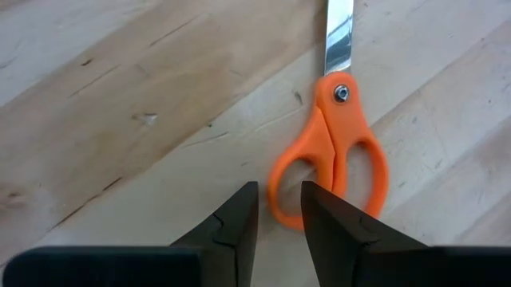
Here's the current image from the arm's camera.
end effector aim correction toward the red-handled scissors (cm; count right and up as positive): (2.1, 2.7)
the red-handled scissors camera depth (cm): 10.1
